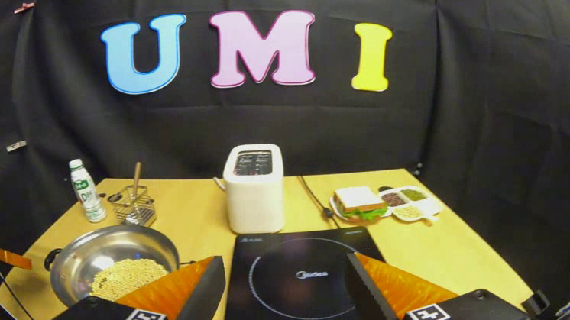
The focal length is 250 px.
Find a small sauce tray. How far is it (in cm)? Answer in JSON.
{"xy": [410, 202], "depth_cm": 59.6}
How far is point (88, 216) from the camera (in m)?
0.499
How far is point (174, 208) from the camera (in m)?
0.628
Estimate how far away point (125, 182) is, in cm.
79.0
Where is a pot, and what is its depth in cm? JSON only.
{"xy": [98, 251], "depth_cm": 37.1}
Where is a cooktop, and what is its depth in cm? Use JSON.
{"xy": [296, 298], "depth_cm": 30.3}
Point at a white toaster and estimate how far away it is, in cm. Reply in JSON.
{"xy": [254, 187], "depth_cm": 48.4}
